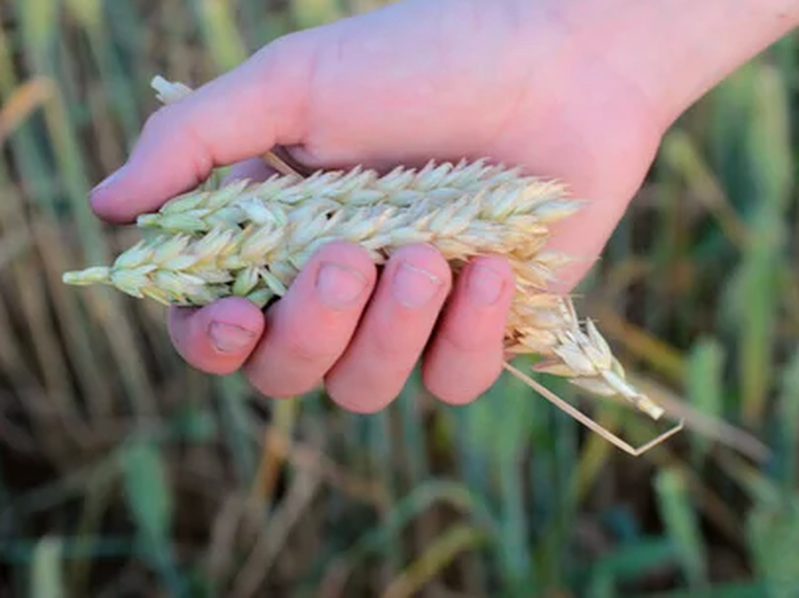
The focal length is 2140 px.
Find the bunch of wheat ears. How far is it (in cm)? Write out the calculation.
Pixel: (381, 224)
Edge pixels: (140, 218), (676, 430)
Apparent size = √((676 - 140)² + (430 - 218)²) = 576 px
Real size ≈ 10.5 cm
Depth = focal length · real size / apparent size = 2140 · 10.5 / 576 = 39.0 cm
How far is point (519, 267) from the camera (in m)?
0.395
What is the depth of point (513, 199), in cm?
38.7
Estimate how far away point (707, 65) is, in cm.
44.1
